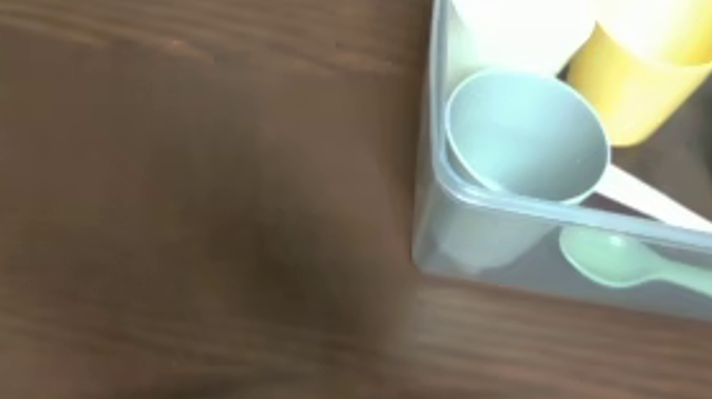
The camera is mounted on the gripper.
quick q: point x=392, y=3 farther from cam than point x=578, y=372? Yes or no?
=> yes
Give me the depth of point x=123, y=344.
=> roughly 38.7 centimetres
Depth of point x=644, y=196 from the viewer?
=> roughly 46.8 centimetres
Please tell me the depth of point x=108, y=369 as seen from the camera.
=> roughly 38.0 centimetres
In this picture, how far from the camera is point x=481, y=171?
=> roughly 44.0 centimetres
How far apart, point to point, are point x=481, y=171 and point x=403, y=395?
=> roughly 12.4 centimetres
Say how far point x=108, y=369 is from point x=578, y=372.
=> roughly 22.8 centimetres
